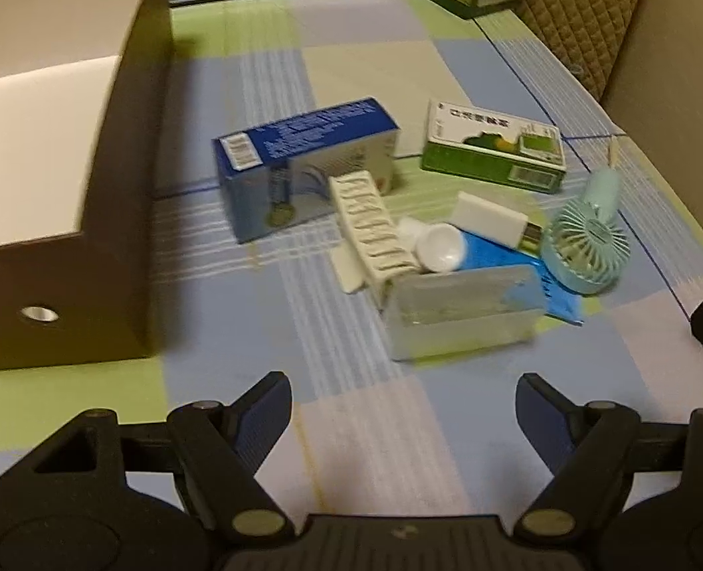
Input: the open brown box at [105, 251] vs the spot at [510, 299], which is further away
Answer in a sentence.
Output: Looking at the open brown box at [105, 251] and the spot at [510, 299], the one further back is the spot at [510, 299].
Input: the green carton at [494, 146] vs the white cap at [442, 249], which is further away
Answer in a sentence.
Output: Looking at the green carton at [494, 146] and the white cap at [442, 249], the one further back is the green carton.
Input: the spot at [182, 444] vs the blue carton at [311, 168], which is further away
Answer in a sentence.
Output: Looking at the spot at [182, 444] and the blue carton at [311, 168], the one further back is the blue carton at [311, 168].
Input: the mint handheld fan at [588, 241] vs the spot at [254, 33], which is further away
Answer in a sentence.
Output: Looking at the mint handheld fan at [588, 241] and the spot at [254, 33], the one further back is the spot at [254, 33].
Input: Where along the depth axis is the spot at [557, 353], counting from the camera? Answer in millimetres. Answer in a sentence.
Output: Along the camera's viewing axis, the spot at [557, 353] is 306 mm out.
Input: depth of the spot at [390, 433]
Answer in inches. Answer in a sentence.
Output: In this image, the depth of the spot at [390, 433] is roughly 10.7 in.
